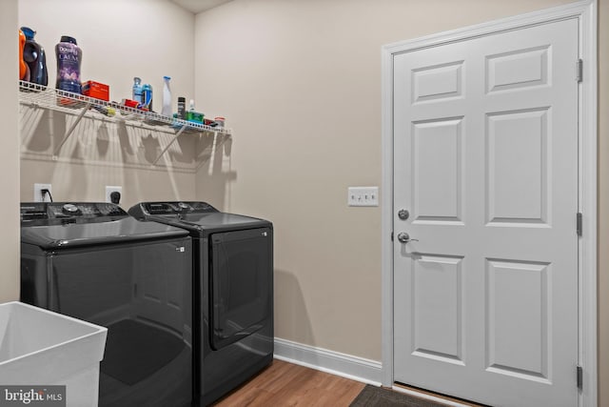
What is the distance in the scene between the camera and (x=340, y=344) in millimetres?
2348

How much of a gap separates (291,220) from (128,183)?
3.66ft

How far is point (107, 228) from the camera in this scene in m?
1.63

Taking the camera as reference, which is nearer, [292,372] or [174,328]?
[174,328]

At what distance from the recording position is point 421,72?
2.09 meters

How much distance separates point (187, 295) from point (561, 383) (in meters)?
1.82

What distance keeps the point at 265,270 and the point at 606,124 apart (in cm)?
187

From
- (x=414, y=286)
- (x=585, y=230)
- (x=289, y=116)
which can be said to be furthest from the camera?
(x=289, y=116)

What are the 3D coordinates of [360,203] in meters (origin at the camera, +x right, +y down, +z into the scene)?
(0.33, 0.00, 2.27)

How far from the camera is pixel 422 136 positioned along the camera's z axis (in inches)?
82.4

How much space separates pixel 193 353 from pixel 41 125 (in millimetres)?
1491

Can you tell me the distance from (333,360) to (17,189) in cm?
188

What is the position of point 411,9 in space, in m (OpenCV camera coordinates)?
(0.60, -1.09, 2.11)

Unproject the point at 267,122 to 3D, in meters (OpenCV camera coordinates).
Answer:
(-0.26, -0.57, 2.64)

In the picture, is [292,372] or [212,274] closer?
[212,274]

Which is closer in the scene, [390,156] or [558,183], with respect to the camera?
[558,183]

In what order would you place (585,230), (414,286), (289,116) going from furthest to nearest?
1. (289,116)
2. (414,286)
3. (585,230)

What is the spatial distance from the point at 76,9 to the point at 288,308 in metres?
2.24

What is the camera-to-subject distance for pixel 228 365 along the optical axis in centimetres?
205

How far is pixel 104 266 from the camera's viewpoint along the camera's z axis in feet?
4.81

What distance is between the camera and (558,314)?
1.77 m

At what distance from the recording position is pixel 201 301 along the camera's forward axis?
1913 mm

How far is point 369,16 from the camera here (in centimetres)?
224
